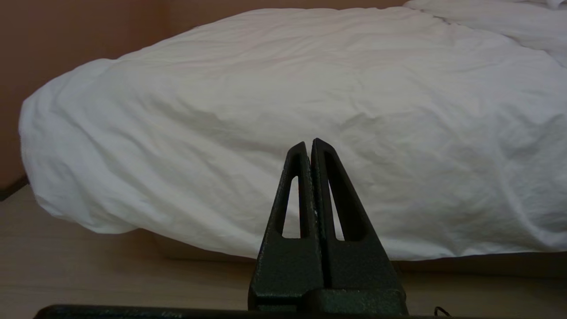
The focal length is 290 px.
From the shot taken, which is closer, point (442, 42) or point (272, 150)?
point (272, 150)

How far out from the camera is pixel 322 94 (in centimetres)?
57.7

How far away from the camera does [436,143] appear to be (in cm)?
52.4

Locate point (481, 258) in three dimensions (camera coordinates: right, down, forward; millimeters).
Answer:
(527, 258, 772)

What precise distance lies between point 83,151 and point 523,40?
1.088 metres

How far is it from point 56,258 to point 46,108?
1.940 feet

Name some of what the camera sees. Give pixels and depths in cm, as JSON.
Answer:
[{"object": "wooden floor", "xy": [88, 270], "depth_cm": 90.1}]

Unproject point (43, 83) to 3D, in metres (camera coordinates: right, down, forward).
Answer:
(-1.179, -0.381, 1.394)

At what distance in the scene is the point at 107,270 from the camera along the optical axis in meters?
0.902

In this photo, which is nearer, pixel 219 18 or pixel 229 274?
pixel 229 274

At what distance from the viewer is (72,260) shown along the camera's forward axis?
941 millimetres

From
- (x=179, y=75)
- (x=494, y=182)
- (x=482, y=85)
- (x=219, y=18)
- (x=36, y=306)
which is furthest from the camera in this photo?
(x=219, y=18)

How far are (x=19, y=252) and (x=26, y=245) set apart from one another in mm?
35

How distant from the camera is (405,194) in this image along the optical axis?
0.547 meters

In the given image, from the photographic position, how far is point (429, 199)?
53.8 cm

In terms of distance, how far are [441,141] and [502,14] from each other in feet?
2.828

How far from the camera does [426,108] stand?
0.540 meters

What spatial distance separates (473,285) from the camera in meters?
0.804
